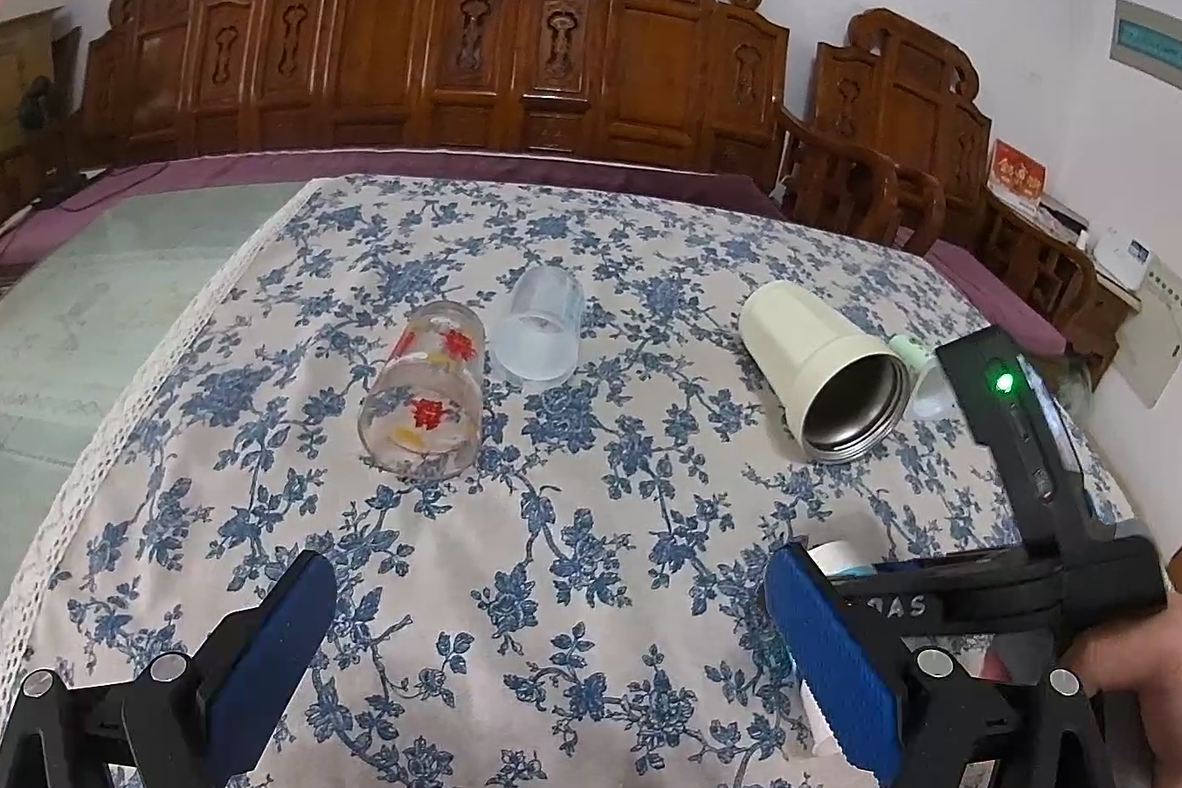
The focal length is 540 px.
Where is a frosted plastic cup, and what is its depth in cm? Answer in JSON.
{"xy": [541, 323], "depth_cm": 34.6}
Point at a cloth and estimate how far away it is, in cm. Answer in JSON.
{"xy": [554, 594], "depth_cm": 24.9}
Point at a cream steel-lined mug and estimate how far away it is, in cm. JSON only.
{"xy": [825, 371], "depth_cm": 29.5}
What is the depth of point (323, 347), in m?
0.370
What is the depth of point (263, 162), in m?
1.072
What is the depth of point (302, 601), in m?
0.097
